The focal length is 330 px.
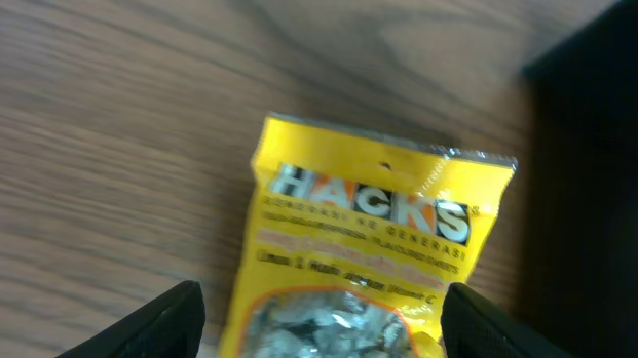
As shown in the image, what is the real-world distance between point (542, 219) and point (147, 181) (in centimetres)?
22.1

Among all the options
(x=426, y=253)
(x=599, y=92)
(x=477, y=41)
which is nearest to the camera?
(x=426, y=253)

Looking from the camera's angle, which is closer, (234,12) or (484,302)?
(484,302)

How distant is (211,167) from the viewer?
173 millimetres

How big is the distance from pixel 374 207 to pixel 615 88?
0.15 metres

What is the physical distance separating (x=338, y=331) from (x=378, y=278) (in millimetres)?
26

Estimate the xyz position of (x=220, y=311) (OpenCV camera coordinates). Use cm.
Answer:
(-4.6, 6.2, 15.4)

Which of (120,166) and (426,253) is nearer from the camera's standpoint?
(426,253)

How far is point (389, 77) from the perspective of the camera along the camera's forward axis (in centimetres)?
20.5

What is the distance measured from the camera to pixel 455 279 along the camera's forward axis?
13.9 cm

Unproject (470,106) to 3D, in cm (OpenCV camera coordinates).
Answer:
(9.5, -4.6, 20.9)

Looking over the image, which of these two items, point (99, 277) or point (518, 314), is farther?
point (518, 314)

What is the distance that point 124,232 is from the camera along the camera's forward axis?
15.8 centimetres

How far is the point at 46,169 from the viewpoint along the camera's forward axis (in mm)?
160

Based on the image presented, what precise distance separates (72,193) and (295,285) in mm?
117

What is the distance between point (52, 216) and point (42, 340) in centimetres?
5.3

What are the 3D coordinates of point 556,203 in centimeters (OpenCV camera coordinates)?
(14.3, 1.5, 19.9)

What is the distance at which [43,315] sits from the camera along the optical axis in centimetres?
14.3

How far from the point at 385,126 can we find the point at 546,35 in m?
0.15

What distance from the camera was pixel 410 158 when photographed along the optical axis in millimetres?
149

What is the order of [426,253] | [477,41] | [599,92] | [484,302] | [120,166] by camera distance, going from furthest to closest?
1. [477,41]
2. [599,92]
3. [120,166]
4. [426,253]
5. [484,302]

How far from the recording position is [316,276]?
135mm

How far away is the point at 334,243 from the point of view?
5.47 inches
